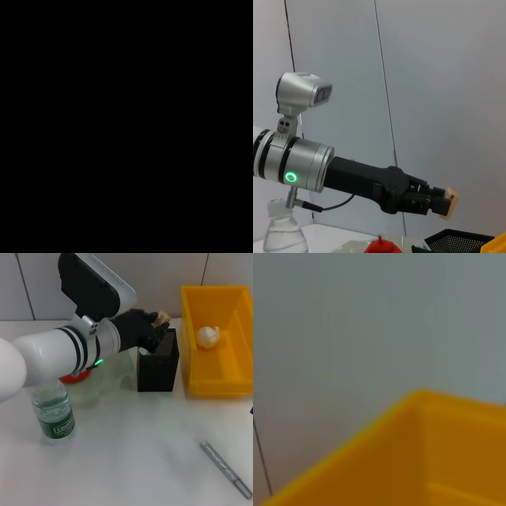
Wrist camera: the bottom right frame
what depth is the spot at pixel (435,299) at
The depth is 53.6 cm.
Farther one, the spot at pixel (460,372) or the spot at pixel (359,372)?
It would be the spot at pixel (460,372).
nearer the camera? the spot at pixel (368,454) or the spot at pixel (480,365)
The spot at pixel (368,454), I think.
